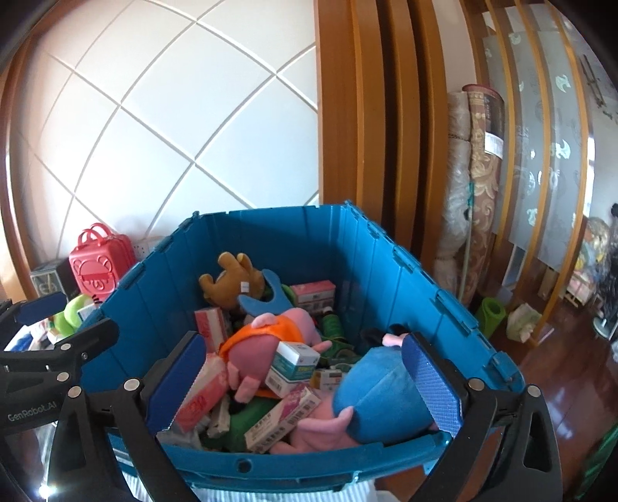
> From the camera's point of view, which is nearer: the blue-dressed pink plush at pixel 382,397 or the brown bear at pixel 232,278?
The blue-dressed pink plush.
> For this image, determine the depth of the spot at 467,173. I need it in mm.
Approx. 775 millimetres.
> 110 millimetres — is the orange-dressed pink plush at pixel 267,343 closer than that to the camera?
No.
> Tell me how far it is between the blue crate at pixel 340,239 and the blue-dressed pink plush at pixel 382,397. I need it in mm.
Approx. 467 millimetres.
